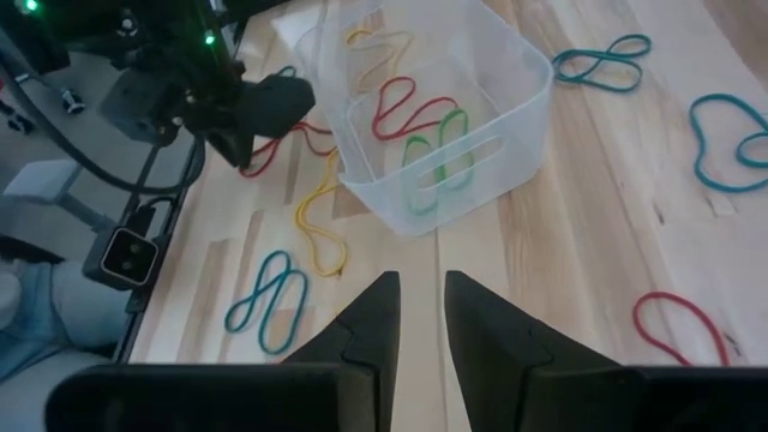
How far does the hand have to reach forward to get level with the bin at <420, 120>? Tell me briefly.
The remaining forward travel before the fingers are even with the bin at <420, 120> is 10.3in.
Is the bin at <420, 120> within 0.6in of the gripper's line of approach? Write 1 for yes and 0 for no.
0
